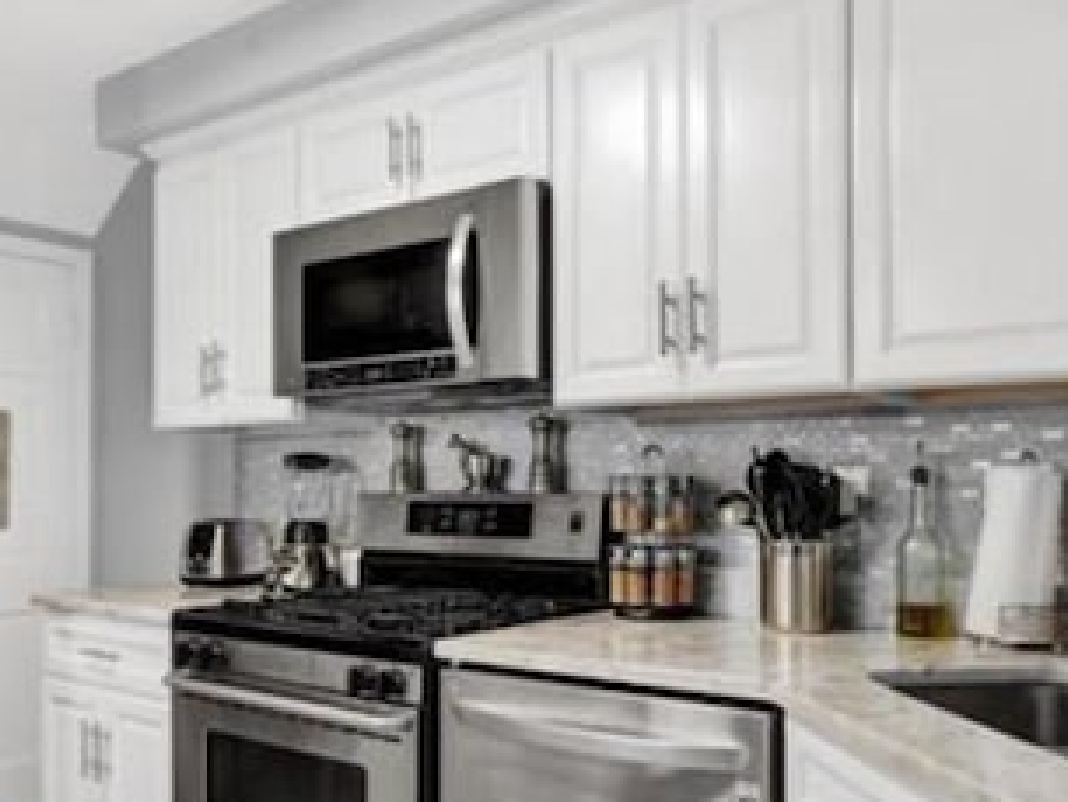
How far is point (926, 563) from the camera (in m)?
2.15
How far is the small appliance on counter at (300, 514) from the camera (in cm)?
299.2
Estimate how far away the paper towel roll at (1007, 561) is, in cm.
200.8
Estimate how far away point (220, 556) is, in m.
3.14
